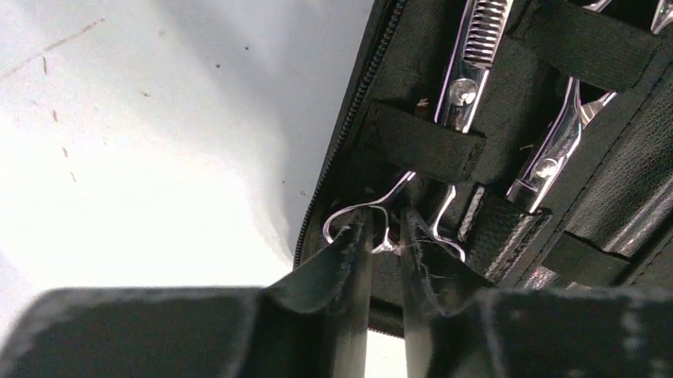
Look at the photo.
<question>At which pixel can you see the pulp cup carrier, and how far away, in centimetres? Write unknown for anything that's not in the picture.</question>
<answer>unknown</answer>
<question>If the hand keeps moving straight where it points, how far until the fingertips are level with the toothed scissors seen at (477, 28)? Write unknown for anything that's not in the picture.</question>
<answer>around 2.5 cm</answer>
